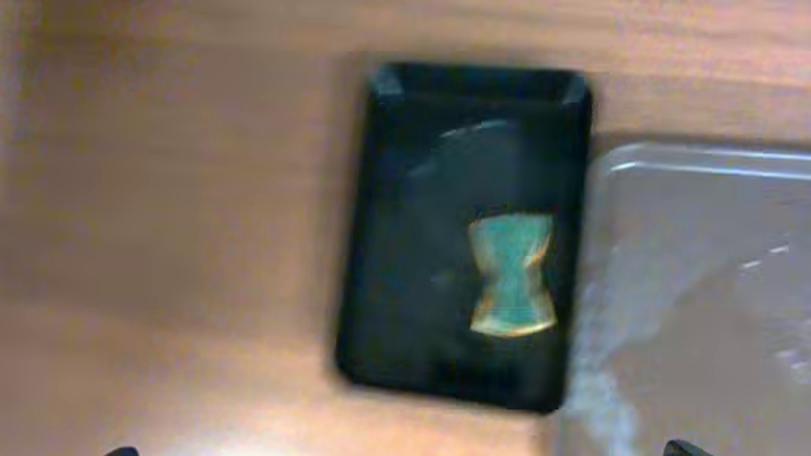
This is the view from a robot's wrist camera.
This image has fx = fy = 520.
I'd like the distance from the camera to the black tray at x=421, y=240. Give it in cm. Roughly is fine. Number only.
45

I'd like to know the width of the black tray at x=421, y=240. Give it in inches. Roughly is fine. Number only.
8

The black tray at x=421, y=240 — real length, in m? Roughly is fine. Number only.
0.27

